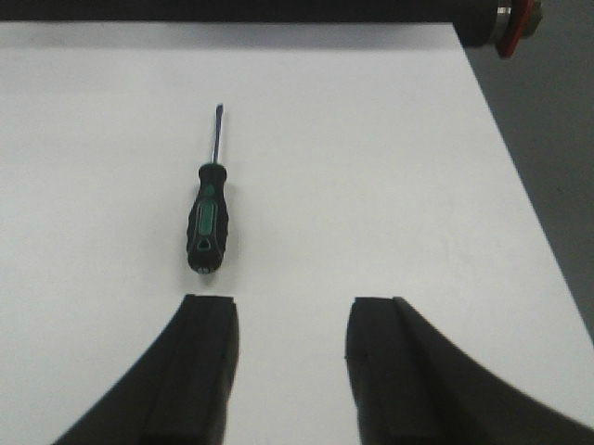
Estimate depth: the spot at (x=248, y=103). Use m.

0.489 m.

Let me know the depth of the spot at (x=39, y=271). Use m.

0.362 m.

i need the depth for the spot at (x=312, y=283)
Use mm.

357 mm.

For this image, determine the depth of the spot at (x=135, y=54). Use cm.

54.2 cm.

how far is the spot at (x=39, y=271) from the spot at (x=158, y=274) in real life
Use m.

0.092 m.

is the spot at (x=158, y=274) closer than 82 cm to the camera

Yes.

